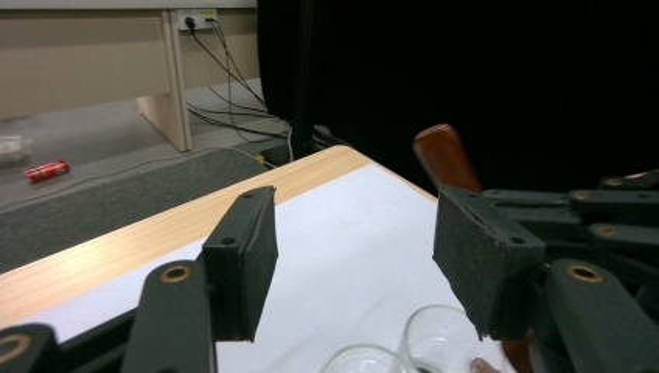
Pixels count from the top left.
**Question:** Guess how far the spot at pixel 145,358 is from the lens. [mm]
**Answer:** roughly 49 millimetres

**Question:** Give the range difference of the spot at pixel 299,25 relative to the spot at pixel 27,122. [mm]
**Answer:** roughly -442 millimetres

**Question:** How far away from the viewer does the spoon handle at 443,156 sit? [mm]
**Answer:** roughly 138 millimetres

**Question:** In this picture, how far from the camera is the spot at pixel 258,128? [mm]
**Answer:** roughly 2060 millimetres

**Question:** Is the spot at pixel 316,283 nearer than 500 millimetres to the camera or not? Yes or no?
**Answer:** yes

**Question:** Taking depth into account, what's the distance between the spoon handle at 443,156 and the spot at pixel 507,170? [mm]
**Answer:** roughly 1129 millimetres

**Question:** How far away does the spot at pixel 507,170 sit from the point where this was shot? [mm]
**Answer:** roughly 1123 millimetres

